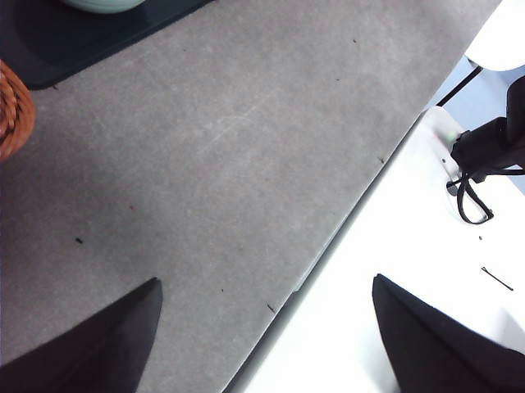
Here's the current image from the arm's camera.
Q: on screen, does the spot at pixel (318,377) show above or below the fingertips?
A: below
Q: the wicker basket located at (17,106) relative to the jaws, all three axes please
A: 14.7 cm left, then 4.4 cm up, then 11.7 cm forward
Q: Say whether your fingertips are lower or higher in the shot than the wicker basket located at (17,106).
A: lower
